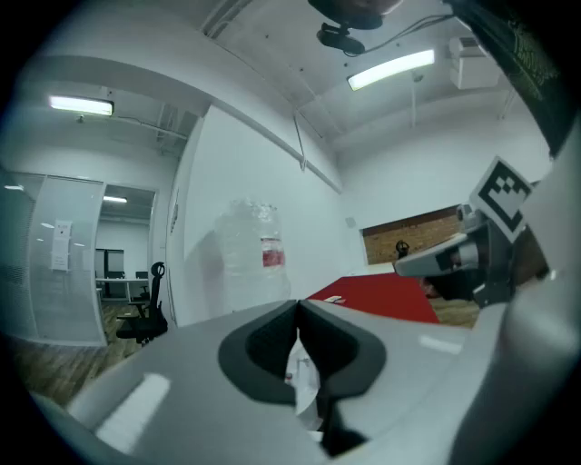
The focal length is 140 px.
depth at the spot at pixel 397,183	1884 mm.
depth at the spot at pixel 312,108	1582 mm.
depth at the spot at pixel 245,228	437 mm.
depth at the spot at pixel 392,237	2074 mm.
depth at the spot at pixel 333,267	1510 mm.
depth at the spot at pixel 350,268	2025 mm.
